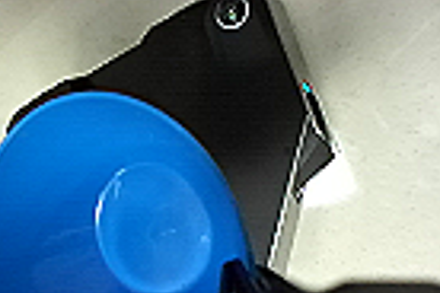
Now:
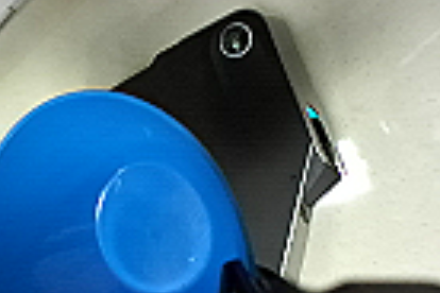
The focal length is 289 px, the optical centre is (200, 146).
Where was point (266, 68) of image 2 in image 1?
[262, 40]
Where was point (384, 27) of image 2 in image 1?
[377, 12]
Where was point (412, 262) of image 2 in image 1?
[401, 247]
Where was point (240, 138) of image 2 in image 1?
[234, 111]
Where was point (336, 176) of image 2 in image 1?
[329, 155]
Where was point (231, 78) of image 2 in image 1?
[226, 50]
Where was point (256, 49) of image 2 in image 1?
[253, 20]
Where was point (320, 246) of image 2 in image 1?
[310, 232]
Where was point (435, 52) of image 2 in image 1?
[426, 38]
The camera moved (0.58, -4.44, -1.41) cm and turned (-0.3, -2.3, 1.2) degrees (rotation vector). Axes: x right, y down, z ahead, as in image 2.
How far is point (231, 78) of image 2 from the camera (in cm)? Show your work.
Match in image 1: (226, 50)
Lens distortion: small
Corrected for the turn = (226, 50) rotated by (0.3, 2.3, -1.2) degrees = (236, 47)
Disparity in y = 47 - 78 = -31 px
Pixels from centre = 47 - 146 = -99 px
Depth = (focal length * move down - pixels from centre * move ahead) / disparity = (289 * (-4.44) - (-99) * (-1.41)) / (-31) = (-1283.16 - 139.59) / (-31) = -1422.75 / (-31) = 45.9 cm
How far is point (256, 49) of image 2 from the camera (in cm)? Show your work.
Match in image 1: (253, 20)
Lens distortion: small
Corrected for the turn = (253, 20) rotated by (0.3, 2.3, -1.2) degrees = (263, 16)
Disparity in y = 16 - 49 = -33 px
Pixels from centre = 16 - 146 = -130 px
Depth = (focal length * move down - pixels from centre * move ahead) / disparity = (289 * (-4.44) - (-130) * (-1.41)) / (-33) = (-1283.16 - 183.3) / (-33) = -1466.46 / (-33) = 44.4 cm
